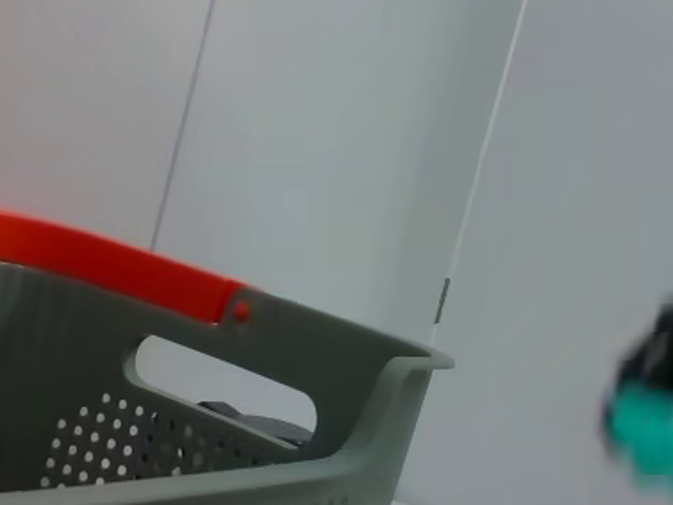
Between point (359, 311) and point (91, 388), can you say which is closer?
point (91, 388)

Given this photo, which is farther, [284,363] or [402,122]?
[402,122]

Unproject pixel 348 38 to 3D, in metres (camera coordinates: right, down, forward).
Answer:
(0.009, -0.149, 0.758)

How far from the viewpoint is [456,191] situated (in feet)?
3.089

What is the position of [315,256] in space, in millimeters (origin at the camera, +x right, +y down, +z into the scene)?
(-16, 3, 786)

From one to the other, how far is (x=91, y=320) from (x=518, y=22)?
1.799ft

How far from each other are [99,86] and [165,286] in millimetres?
125

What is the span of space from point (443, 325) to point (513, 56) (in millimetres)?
244

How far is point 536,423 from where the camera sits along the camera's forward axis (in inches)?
36.23

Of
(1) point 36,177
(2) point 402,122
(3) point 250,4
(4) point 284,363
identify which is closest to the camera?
(4) point 284,363

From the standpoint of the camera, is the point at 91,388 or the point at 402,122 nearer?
the point at 91,388

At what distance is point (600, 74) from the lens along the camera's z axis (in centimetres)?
91.8

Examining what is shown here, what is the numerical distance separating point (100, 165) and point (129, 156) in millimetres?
21

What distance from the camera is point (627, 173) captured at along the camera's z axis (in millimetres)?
901

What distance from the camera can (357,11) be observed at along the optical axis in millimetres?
759

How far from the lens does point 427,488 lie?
959mm

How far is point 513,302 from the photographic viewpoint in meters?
0.936

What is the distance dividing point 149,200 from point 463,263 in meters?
0.397

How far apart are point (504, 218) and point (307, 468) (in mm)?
633

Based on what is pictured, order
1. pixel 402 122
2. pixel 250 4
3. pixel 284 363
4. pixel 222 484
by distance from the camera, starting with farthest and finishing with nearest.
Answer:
pixel 402 122 > pixel 250 4 > pixel 284 363 > pixel 222 484

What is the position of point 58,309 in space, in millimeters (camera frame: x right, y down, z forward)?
(-139, 29, 545)

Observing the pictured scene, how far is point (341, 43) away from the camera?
75.2 cm

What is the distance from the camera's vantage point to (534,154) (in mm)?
937
